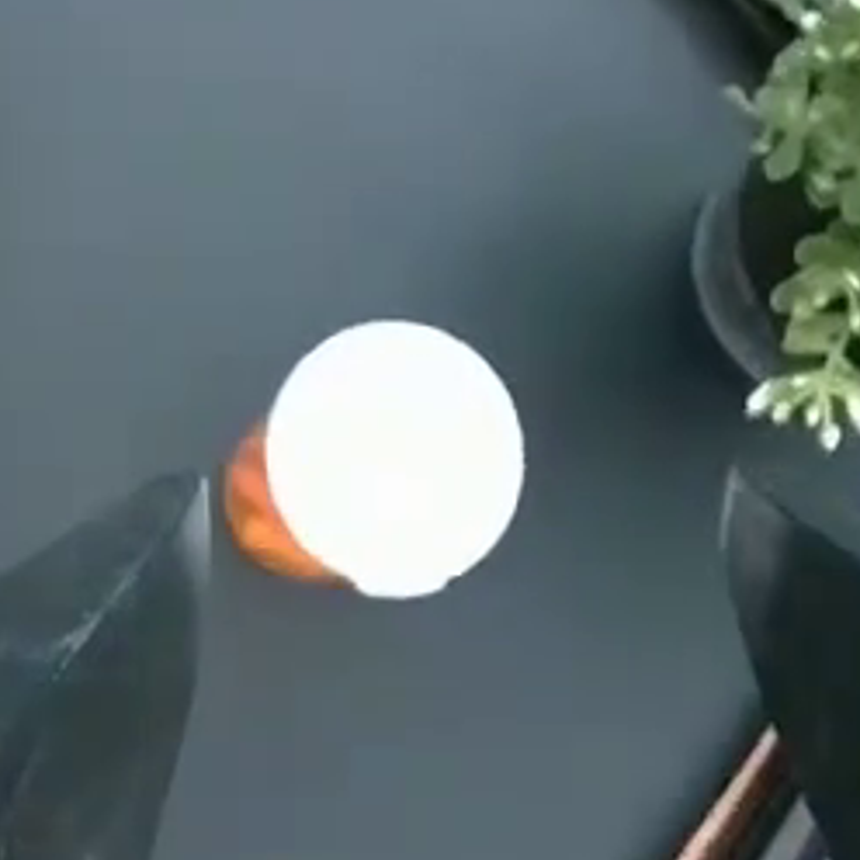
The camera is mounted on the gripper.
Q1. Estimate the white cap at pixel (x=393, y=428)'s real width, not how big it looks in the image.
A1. 0.045 m

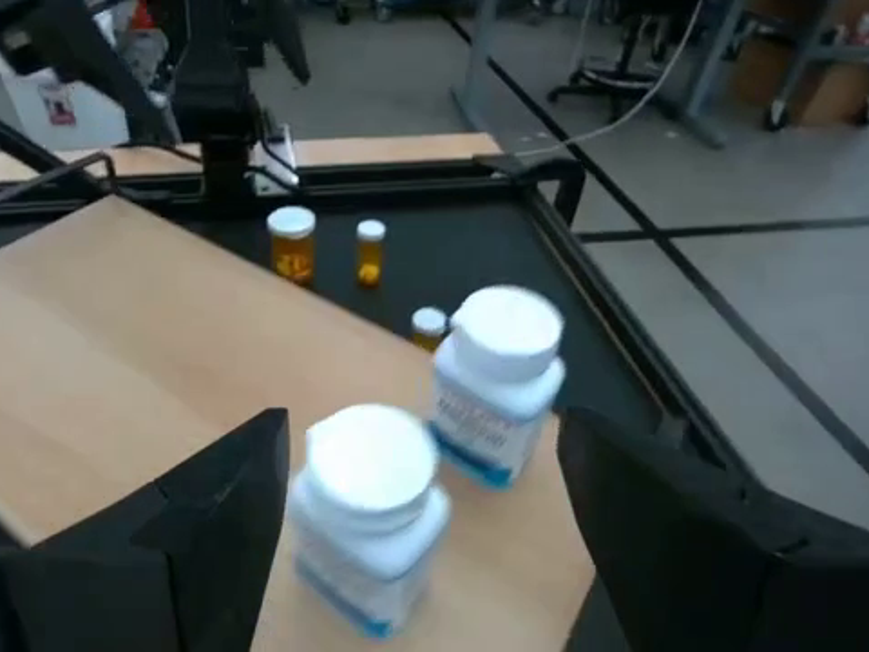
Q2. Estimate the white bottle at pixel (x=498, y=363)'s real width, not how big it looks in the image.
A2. 0.050 m

